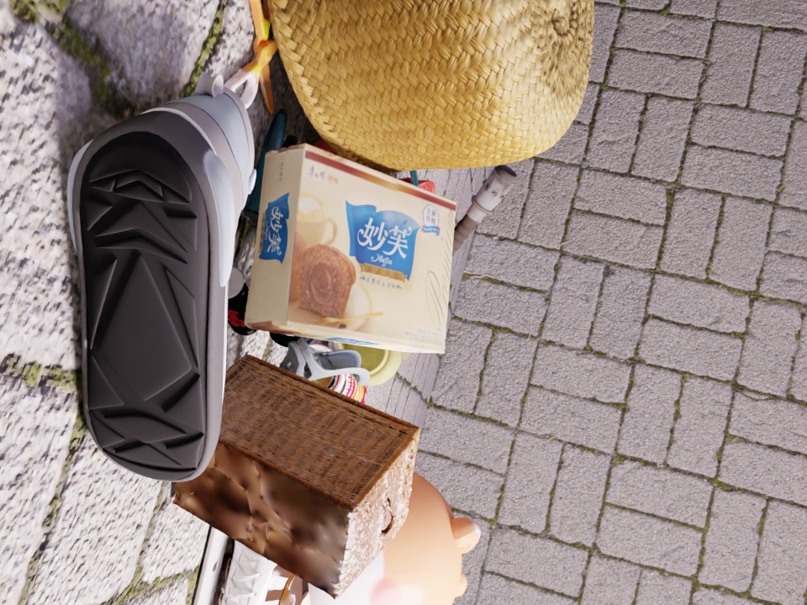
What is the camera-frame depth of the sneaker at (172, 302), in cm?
51.8
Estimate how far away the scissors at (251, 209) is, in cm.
69.2
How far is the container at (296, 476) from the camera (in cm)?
66.7
